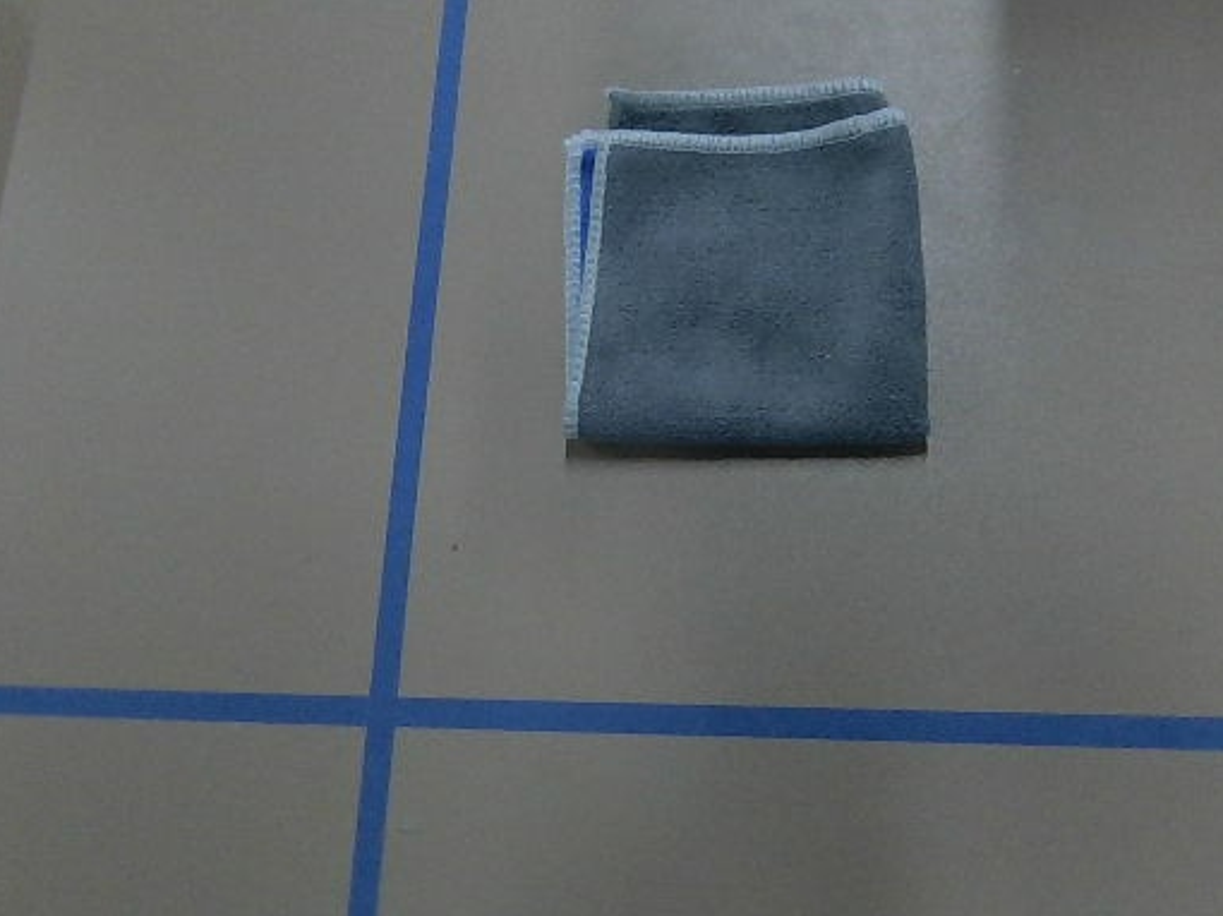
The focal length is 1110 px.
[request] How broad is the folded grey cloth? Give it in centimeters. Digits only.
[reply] 12.6
